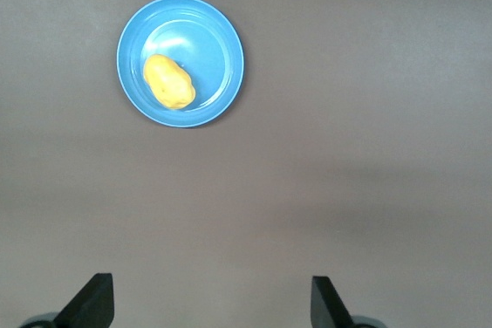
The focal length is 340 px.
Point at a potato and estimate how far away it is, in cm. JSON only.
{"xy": [169, 81], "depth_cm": 50.6}
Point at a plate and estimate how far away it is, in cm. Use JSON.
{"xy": [215, 50], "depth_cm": 54.1}
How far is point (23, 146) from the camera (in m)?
0.579
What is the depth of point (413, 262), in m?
0.634
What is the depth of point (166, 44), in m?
0.540
